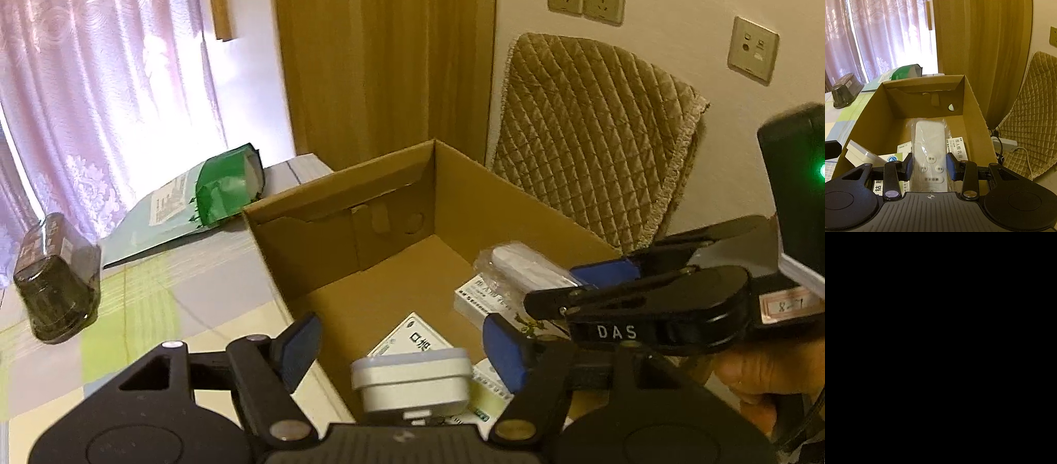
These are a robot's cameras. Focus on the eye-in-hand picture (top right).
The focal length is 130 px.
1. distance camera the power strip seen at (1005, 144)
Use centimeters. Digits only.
60.5
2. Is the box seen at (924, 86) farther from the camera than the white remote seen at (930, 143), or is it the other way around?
box
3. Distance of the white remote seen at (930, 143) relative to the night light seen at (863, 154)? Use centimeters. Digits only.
8.6
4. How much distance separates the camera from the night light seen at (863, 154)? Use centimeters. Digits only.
14.0
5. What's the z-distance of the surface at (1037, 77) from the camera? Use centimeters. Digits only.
46.4
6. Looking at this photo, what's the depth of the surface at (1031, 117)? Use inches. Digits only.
20.6
